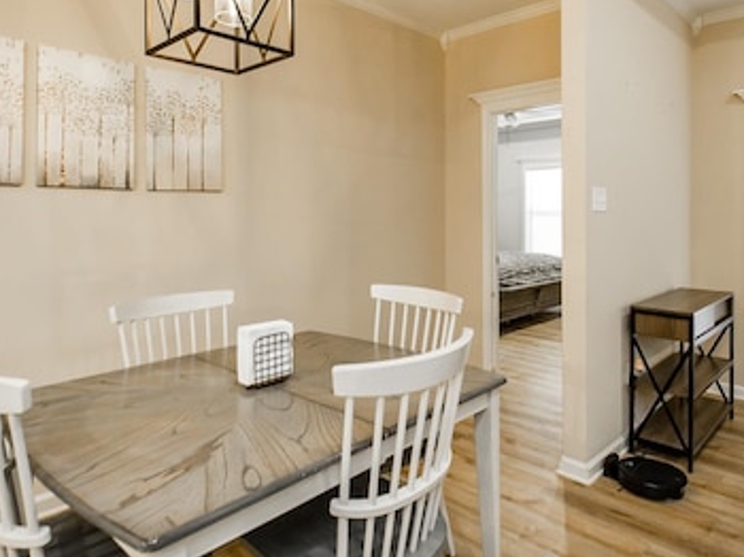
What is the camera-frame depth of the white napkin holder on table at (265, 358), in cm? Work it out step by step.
Edges: (265, 321), (265, 386)
Actual size parallel to the image plane ≈ 19.6 cm
Size in pixels = 386 − 321 = 65 px
Focal length ≈ 540 px
Depth = focal length × actual size / size in pixels = 540 × 19.6 / 65 = 162.8 cm
